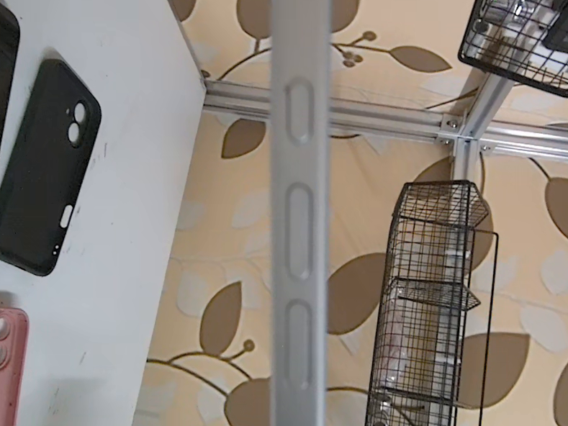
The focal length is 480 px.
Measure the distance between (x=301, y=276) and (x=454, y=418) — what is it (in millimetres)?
634

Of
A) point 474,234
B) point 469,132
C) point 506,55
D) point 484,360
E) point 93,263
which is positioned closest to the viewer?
point 506,55

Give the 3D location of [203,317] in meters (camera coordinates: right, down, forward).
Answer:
(-0.121, 0.152, 0.724)

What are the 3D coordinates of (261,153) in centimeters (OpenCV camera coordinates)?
(-3.5, -8.6, 80.1)

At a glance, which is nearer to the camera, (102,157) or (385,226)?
(102,157)

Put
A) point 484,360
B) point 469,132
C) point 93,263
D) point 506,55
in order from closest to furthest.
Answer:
point 506,55
point 93,263
point 484,360
point 469,132

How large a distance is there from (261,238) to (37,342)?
0.395m

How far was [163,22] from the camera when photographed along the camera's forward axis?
23.05 inches

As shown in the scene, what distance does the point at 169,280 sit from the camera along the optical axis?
74.7 cm

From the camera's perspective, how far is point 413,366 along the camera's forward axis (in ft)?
2.085

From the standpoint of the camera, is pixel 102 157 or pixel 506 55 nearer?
pixel 506 55

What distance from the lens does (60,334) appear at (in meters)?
0.439

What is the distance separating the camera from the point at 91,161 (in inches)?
18.23

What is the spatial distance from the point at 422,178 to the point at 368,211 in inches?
3.85

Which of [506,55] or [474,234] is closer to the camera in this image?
[506,55]

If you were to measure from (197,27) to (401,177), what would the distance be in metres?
0.360

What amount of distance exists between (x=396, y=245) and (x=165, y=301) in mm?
358

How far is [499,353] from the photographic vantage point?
0.663 metres

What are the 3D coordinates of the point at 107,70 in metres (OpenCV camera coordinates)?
(-0.166, -0.122, 0.477)

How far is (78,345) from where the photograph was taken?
1.550 feet

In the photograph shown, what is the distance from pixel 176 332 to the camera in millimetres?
721

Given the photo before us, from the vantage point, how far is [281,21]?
0.071 m

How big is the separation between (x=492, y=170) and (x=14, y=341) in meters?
0.671
